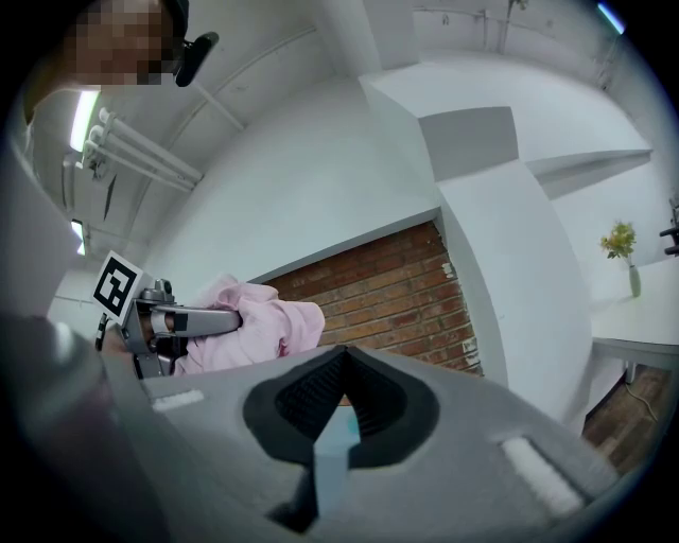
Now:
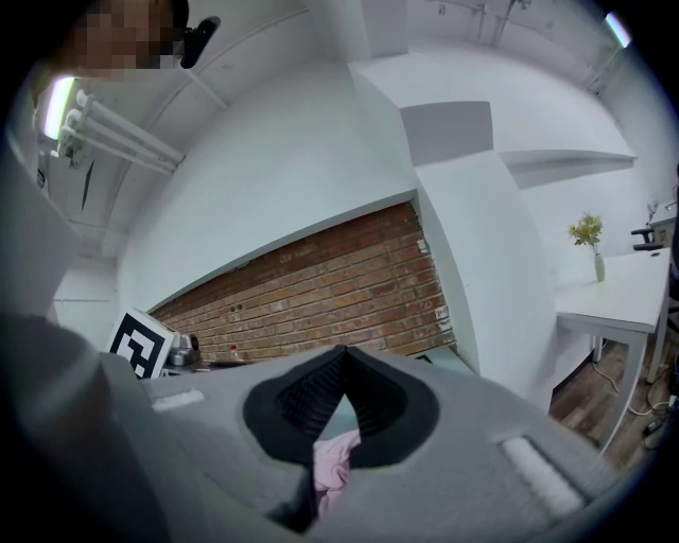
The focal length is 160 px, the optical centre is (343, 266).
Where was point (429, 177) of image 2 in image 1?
[453, 193]
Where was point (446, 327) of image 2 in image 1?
[473, 361]
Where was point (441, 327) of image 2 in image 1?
[469, 361]
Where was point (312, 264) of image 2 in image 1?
[326, 290]
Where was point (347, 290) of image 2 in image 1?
[364, 319]
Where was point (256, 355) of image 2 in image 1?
hidden
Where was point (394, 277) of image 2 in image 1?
[416, 306]
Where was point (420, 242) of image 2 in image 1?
[445, 266]
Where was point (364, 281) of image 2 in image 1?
[383, 310]
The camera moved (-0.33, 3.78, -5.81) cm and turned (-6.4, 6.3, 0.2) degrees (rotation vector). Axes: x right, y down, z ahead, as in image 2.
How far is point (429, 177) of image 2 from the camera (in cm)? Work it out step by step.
Match in image 1: (453, 193)
Lens distortion: too large to triangulate
Depth by eye ≈ 49.8 cm
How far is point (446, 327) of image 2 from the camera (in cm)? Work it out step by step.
Match in image 1: (473, 361)
Lens distortion: too large to triangulate
Depth by eye ≈ 61.8 cm
